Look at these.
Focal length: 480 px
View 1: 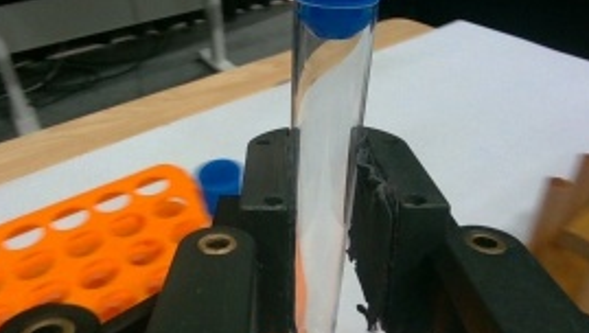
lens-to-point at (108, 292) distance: 0.203 m
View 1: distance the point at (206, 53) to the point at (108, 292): 1.863 m
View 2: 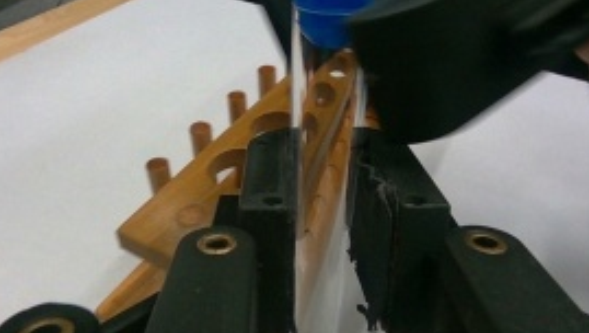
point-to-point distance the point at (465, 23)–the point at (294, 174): 0.036 m
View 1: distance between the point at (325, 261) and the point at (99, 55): 2.189 m
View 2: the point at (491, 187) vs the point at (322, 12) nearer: the point at (322, 12)
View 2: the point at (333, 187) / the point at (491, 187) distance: 0.249 m
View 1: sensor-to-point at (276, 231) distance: 0.082 m
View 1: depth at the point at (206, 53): 1.966 m
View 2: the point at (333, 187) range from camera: 0.083 m
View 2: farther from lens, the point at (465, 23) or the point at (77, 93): the point at (77, 93)
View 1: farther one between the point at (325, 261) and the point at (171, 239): the point at (171, 239)
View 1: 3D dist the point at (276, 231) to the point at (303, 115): 0.021 m
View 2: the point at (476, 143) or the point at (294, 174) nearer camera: the point at (294, 174)
